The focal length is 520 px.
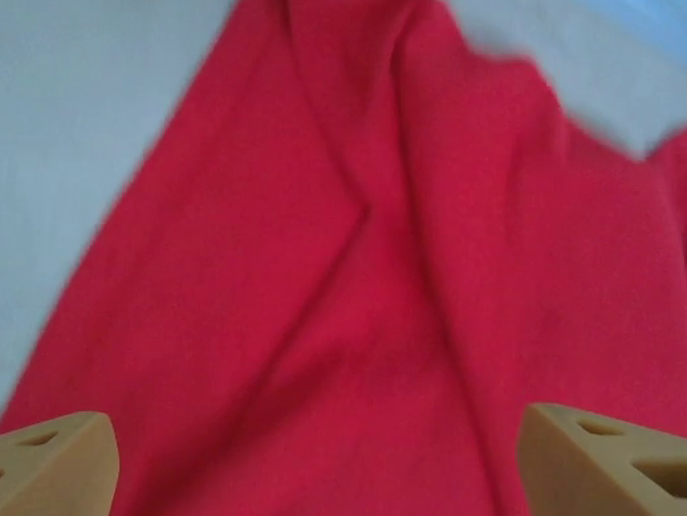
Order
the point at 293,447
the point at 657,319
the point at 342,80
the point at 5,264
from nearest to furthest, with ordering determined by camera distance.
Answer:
the point at 5,264, the point at 293,447, the point at 342,80, the point at 657,319

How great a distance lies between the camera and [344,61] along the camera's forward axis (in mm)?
234

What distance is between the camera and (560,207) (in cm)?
26.1

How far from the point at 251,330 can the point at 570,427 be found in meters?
0.151

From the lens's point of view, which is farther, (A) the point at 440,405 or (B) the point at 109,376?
(A) the point at 440,405

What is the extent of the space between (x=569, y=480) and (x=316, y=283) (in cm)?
15.5

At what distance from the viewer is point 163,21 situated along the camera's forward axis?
0.205 meters

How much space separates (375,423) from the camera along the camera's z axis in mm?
225

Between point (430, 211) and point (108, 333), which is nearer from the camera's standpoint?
point (108, 333)

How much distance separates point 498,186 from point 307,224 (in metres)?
0.095

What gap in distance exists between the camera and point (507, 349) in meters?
0.243

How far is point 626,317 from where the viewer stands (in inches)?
10.55

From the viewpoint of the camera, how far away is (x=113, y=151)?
196mm

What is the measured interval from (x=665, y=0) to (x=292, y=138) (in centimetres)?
28.4

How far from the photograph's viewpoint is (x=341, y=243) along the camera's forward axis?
233mm

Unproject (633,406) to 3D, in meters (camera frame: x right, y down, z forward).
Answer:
(0.140, 0.072, 0.260)

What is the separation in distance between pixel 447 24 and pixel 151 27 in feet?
0.448

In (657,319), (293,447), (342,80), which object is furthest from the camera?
(657,319)

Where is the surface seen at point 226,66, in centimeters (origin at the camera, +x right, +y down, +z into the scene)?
(-5.0, -8.1, 21.5)

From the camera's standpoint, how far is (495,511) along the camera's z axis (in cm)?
23.8

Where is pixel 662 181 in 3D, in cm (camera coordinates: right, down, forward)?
(17.7, -4.3, 29.7)

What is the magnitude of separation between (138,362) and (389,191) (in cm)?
13.1
